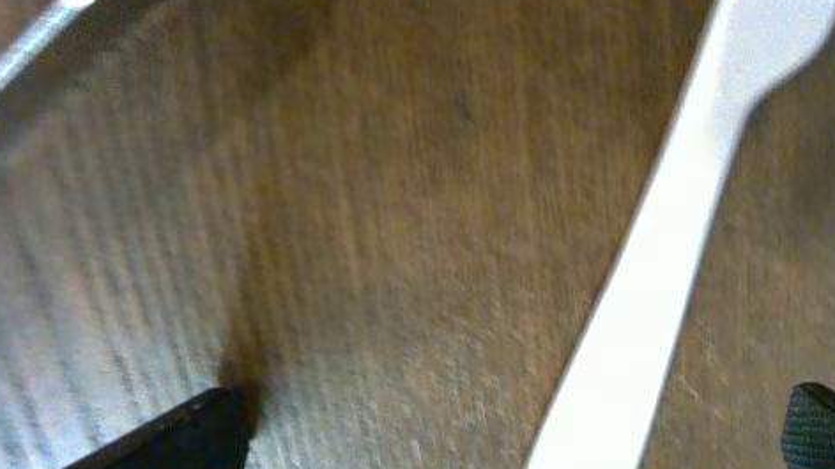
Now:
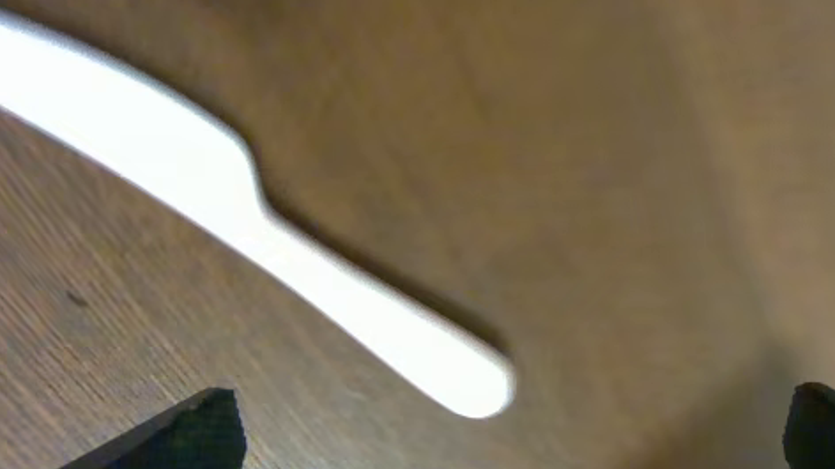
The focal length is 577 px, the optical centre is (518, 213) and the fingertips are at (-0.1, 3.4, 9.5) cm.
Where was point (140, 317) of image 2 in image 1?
[521, 168]
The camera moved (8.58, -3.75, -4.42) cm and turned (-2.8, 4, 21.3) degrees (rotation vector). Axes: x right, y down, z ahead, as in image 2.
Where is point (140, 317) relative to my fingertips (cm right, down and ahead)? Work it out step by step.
Same point in image 1: (521, 168)
Lens distortion: small
With the camera's turn undone = (521, 168) rotated by (2.8, -4, -21.3) degrees = (460, 149)
Parallax in x = 460 - 140 = 320 px
Pixels from centre = 460 - 518 = -58 px
Depth = (focal length * move right - pixels from centre * move ahead) / parallax = (577 * 8.58 - (-58) * (-4.42)) / 320 = (4950.66 - 256.36) / 320 = 4694.3 / 320 = 14.7 cm
Right of the camera ~ -9.8 cm
Down from the camera ~ 2.7 cm
From the fingertips = (right, down, depth) - fingertips = (-9.8, 2.7, 14.7) - (-0.1, 3.4, 9.5) = (-9.7, -0.7, 5.2) cm
Would the fingertips close on that exact spot? no
